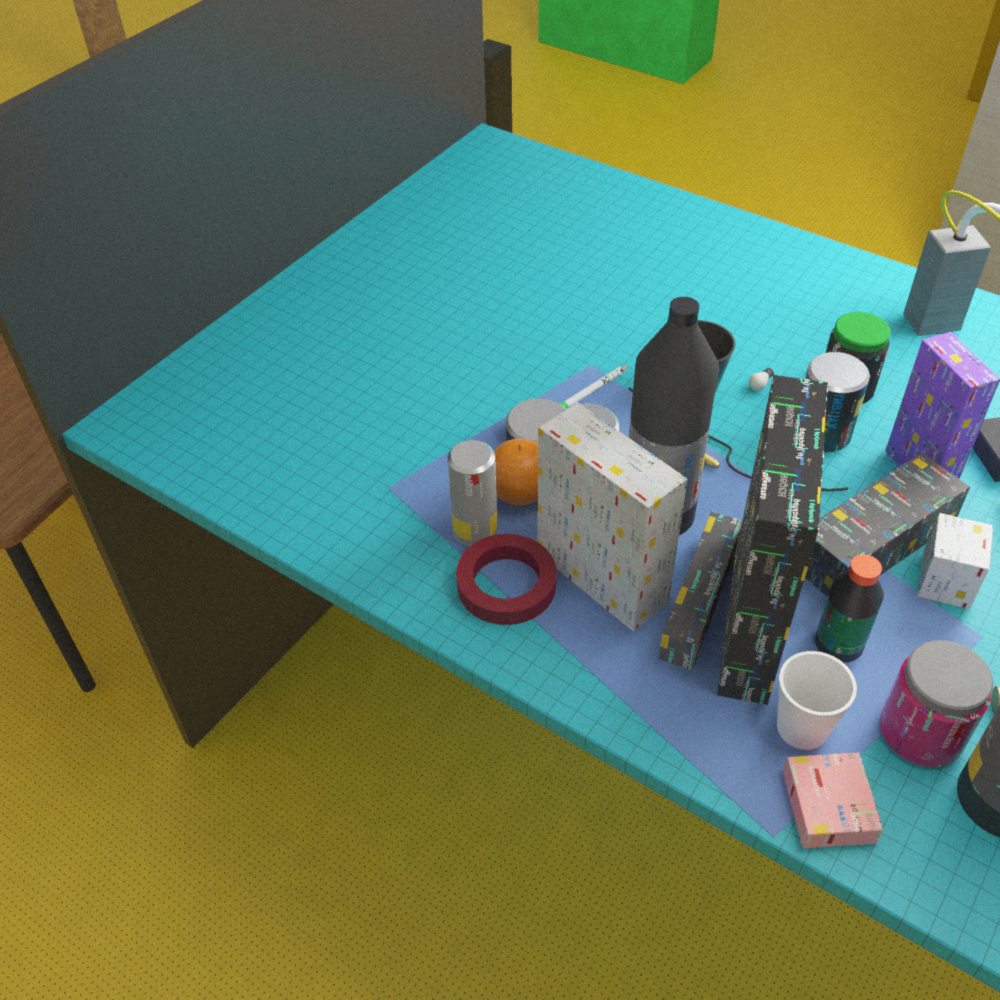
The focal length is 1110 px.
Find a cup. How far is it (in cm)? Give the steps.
Pixel: (813, 692)
Edges: (780, 735), (835, 658)
Apparent size = √((835 - 780)² + (735 - 658)²) = 95 px
Actual size ≈ 9.7 cm
Depth = focal length × actual size / apparent size = 1110 × 9.7 / 95 = 113.3 cm
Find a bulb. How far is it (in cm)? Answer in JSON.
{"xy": [760, 379], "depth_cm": 147.0}
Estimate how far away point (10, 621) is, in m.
2.25
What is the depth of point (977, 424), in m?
1.27
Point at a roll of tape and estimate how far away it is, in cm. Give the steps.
Pixel: (506, 606)
Edges: (457, 579), (555, 579)
Apparent size = 555 - 457 = 98 px
Actual size ≈ 11.0 cm
Depth = focal length × actual size / apparent size = 1110 × 11.0 / 98 = 124.6 cm
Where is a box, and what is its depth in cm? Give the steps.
Pixel: (608, 514)
Edges: (538, 455), (673, 566)
Apparent size = √((673 - 538)² + (566 - 455)²) = 175 px
Actual size ≈ 18.7 cm
Depth = focal length × actual size / apparent size = 1110 × 18.7 / 175 = 118.6 cm
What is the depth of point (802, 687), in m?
1.13
